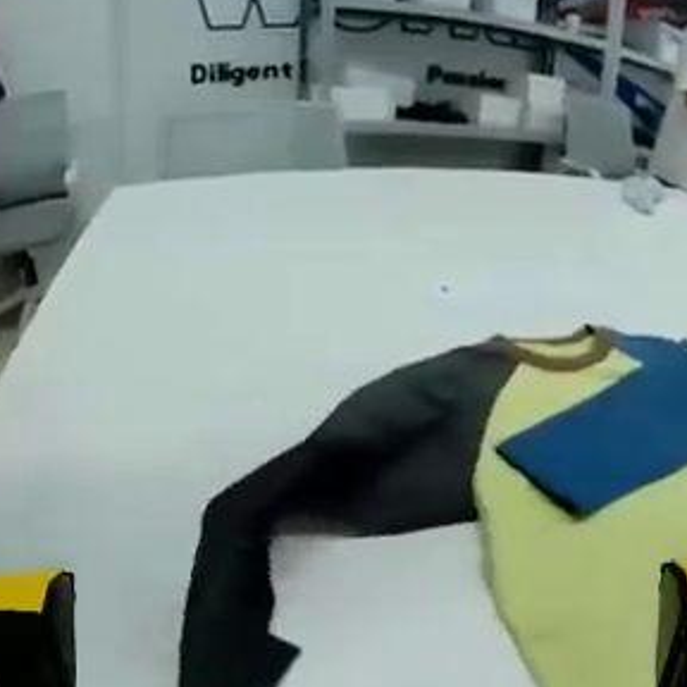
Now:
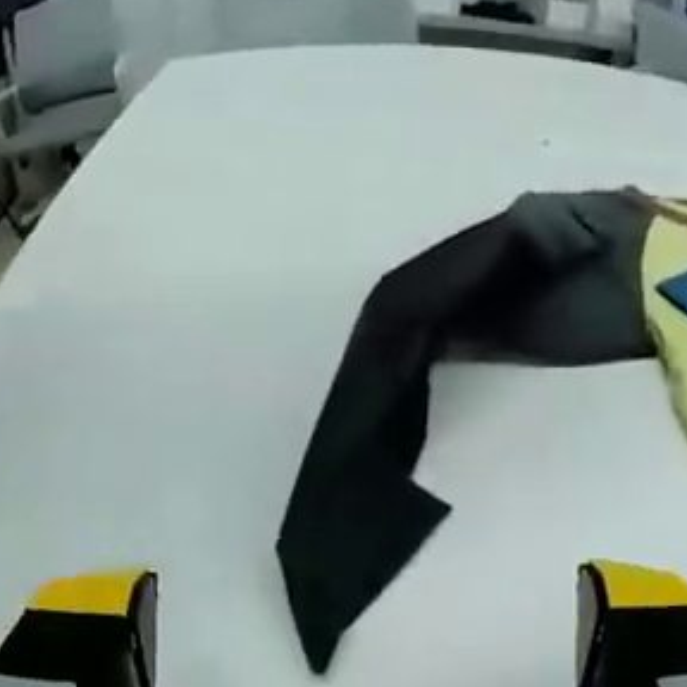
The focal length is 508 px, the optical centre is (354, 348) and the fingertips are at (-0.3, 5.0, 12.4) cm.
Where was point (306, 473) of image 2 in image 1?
[189, 623]
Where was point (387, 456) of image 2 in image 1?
[248, 615]
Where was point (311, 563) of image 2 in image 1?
[203, 684]
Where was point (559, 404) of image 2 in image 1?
[379, 570]
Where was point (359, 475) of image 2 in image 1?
[227, 628]
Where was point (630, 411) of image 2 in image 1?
[442, 574]
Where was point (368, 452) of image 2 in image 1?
[233, 611]
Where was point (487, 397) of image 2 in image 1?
[329, 564]
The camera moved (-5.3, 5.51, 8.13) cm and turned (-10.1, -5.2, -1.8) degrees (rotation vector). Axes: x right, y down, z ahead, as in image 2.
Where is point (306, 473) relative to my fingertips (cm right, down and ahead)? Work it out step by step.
In image 1: (189, 623)
Lens distortion: too large to triangulate
Estimated depth ≈ 18.8 cm
Right of the camera ≈ -1.8 cm
Down from the camera ≈ 4.8 cm
Offset = (right, down, depth) - fingertips = (-1.8, 4.8, 18.8) - (-0.3, 5.0, 12.4) = (-1.5, -0.2, 6.4) cm
Would closing now pinch that exact spot? no
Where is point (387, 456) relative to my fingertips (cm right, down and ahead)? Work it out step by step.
In image 1: (248, 615)
Lens distortion: too large to triangulate
Estimated depth ≈ 19.4 cm
Right of the camera = (x - centre x) × depth / focal length = (387 - 354) × 19.4 / 508 = 1.3 cm
Down from the camera = (y - centre y) × depth / focal length = (456 - 348) × 19.4 / 508 = 4.1 cm
Offset = (right, down, depth) - fingertips = (1.3, 4.1, 19.4) - (-0.3, 5.0, 12.4) = (1.6, -0.9, 7.0) cm
Would closing now pinch that exact spot? no
